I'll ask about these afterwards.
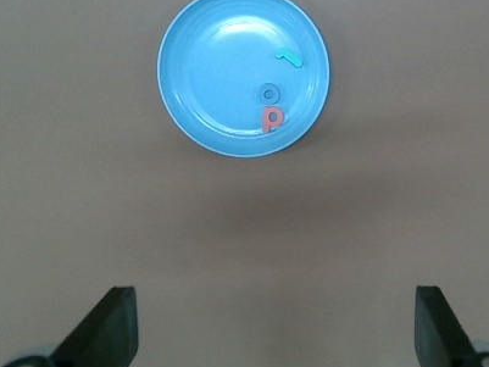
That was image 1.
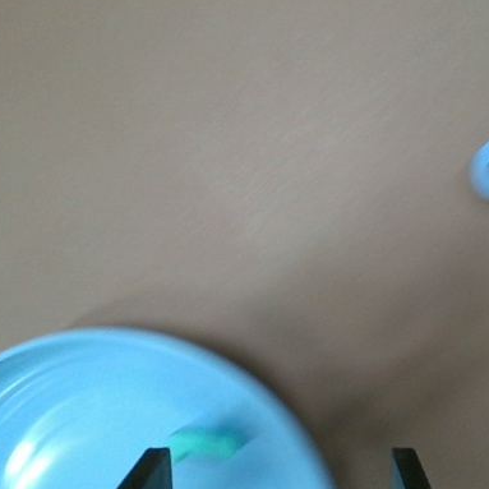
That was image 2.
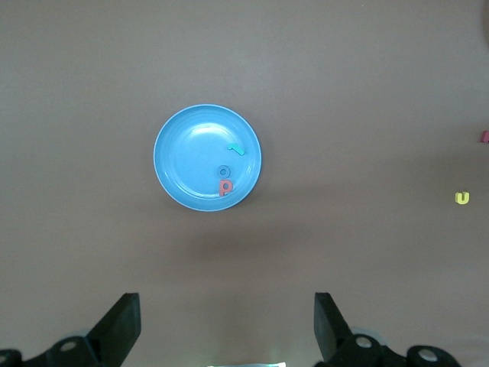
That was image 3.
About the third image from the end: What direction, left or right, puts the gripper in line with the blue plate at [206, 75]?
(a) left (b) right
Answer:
a
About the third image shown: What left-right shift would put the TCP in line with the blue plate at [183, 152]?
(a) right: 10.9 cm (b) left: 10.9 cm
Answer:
b
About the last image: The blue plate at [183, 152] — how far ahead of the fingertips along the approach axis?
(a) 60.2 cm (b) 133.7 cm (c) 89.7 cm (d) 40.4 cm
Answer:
d
